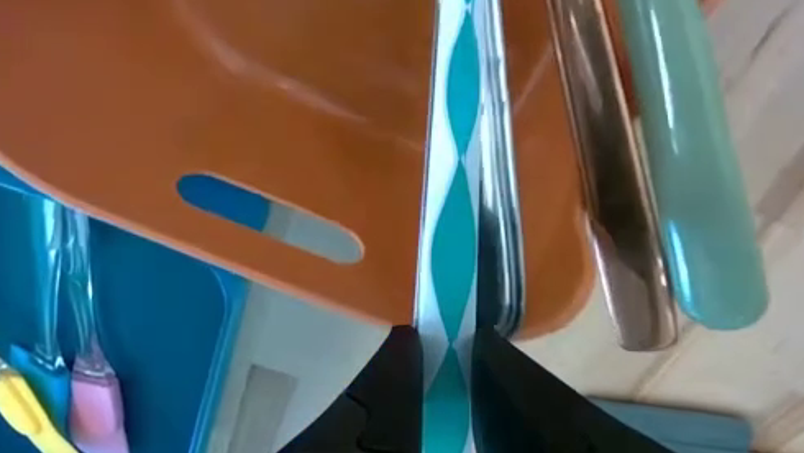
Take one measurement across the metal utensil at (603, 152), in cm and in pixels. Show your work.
Actual size: about 1.2 cm
Endpoints: (581, 157), (637, 145)
Size in the image = sqrt((637 - 581)^2 + (157 - 145)^2) = 57 px
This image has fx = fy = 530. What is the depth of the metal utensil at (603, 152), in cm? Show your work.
Depth = focal length * actual size / size in the image = 530 * 1.2 / 57 = 11.2 cm
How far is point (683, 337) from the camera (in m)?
0.218
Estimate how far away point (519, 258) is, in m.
0.106
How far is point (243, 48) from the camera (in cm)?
16.0
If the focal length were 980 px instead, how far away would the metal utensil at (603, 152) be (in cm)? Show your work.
Depth = focal length * actual size / size in the image = 980 * 1.2 / 57 = 20.6 cm
